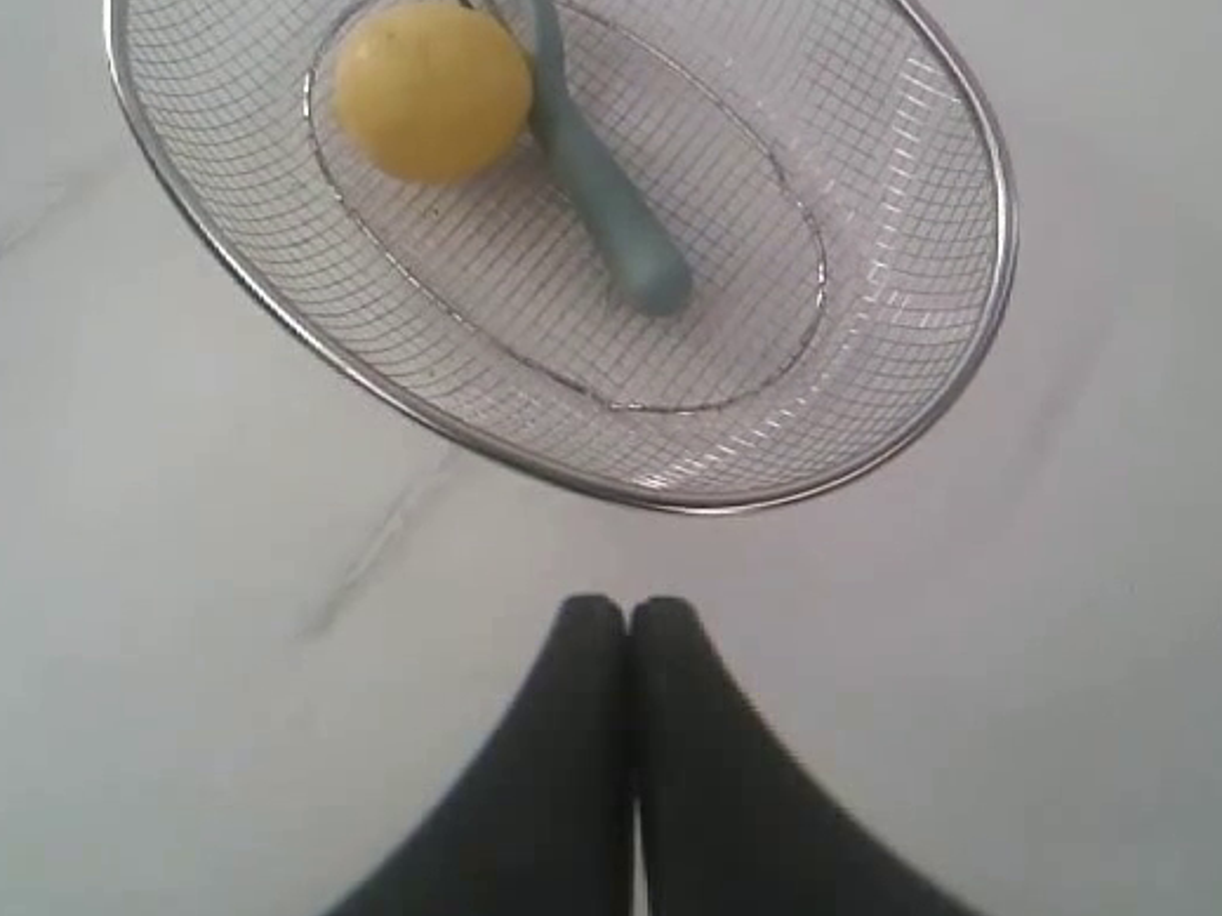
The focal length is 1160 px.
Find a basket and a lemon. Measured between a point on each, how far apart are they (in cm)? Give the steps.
Basket: pixel (893, 408), depth ≈ 35.1 cm
Lemon: pixel (432, 88), depth ≈ 34.5 cm
Offset in the image plane ≈ 16.8 cm
Depth offset = 35.1 - 34.5 = 0.6 cm
Total distance = √(offset in the image plane² + depth offset²) = √(16.8² + 0.6²) = 16.8 cm
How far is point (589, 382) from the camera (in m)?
0.391
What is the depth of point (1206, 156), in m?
0.425
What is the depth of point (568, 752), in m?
0.086
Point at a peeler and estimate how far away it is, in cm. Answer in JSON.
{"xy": [611, 220], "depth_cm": 40.3}
